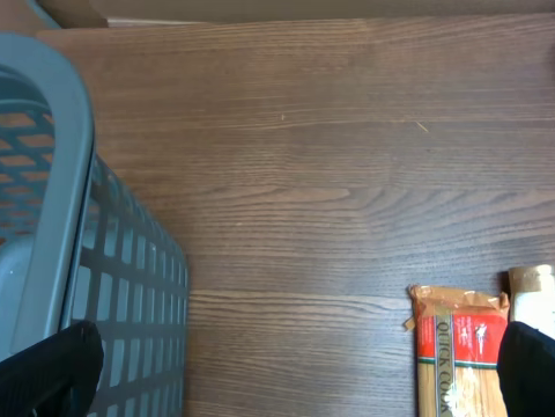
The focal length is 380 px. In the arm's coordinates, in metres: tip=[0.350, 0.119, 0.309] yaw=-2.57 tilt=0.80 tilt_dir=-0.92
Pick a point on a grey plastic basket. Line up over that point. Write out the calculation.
Grey plastic basket: pixel (50, 253)
Spot straight below the gripper: (317, 343)
Error right in the image: about -0.099 m
Error up in the image: about 0.033 m
Image right, in the arm's axes = (cos(yaw), sin(yaw)) = (cos(-2.57), sin(-2.57)) = (-0.841, -0.541)
Image up, in the arm's axes = (-sin(yaw), cos(yaw)) = (0.541, -0.841)
Move = error right * image right + error up * image up = -0.099 * (-0.841, -0.541) + 0.033 * (0.541, -0.841) = (0.101, 0.026) m
Target = tip + move = (0.350, 0.119) + (0.101, 0.026) = (0.451, 0.145) m
Length of the move = sqrt(0.101^2 + 0.026^2) = 0.104 m
Lined up before moving (within 0.02 m)? 0.104 >= 0.02, so no
